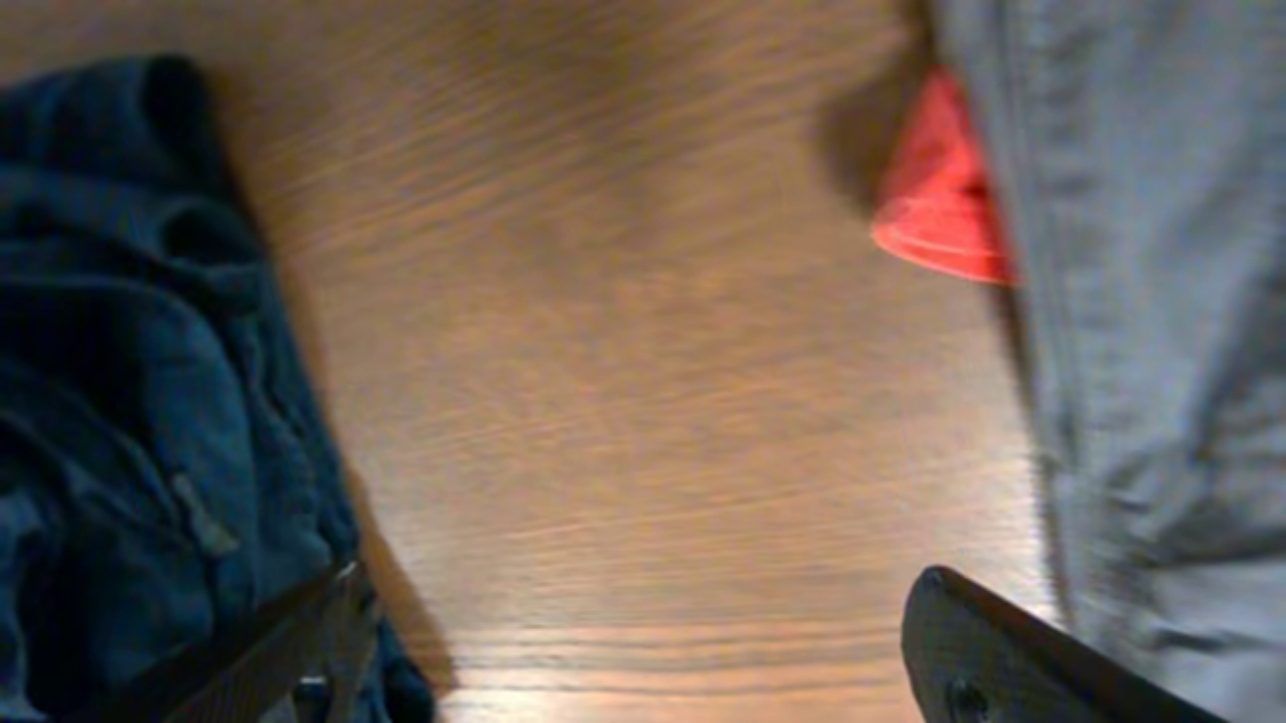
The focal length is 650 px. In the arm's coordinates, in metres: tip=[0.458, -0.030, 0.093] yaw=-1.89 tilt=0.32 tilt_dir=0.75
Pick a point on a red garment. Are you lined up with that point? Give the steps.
Red garment: at (935, 227)
Spot straight below the gripper: (737, 390)
Offset right in the picture ≈ 0.046 m
Offset up in the picture ≈ 0.048 m
Picture right, in the arm's axes = (cos(yaw), sin(yaw)) = (cos(-1.89), sin(-1.89)) = (-0.314, -0.949)
Picture up, in the arm's axes = (-sin(yaw), cos(yaw)) = (0.949, -0.314)
Move = offset right × picture right + offset up × picture up = 0.046 × (-0.314, -0.949) + 0.048 × (0.949, -0.314) = (0.031, -0.059) m
New position = tip + move = (0.458, -0.030) + (0.031, -0.059) = (0.489, -0.089) m
Length of the move = √(0.031² + (-0.059)²) = 0.067 m
Lined up (within 0.02 m)? 0.067 ≥ 0.02, so no
